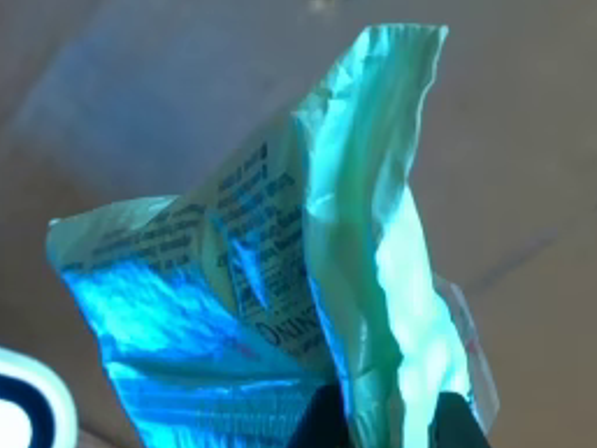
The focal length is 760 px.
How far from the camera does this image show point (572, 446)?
0.28 metres

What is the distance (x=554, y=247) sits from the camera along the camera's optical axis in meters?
0.22

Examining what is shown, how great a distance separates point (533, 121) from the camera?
191 mm

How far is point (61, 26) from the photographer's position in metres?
0.20

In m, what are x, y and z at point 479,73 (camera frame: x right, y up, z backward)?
(0.046, 0.038, -0.185)

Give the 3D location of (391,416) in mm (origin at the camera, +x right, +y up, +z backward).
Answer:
(10, -20, -80)

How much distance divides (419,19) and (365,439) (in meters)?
0.12

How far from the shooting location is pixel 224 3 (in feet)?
0.61

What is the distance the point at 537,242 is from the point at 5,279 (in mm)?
183

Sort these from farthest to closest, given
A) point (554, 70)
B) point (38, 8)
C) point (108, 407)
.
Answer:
point (108, 407), point (38, 8), point (554, 70)

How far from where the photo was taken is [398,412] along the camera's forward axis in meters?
0.08

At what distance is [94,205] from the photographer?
248 mm

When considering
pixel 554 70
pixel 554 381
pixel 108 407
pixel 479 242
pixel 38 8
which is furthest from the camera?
pixel 108 407

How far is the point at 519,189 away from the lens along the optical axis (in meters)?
0.21

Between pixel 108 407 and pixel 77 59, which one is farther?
pixel 108 407

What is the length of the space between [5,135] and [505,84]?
14.8cm

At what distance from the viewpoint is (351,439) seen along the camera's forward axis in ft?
0.26

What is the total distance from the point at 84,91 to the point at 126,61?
0.060ft

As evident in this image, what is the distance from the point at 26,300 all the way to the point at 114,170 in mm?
78

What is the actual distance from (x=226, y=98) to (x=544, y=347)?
13.3 cm

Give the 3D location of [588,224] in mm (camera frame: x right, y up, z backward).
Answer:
(84, 0, -209)

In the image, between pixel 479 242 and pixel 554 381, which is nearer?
pixel 479 242
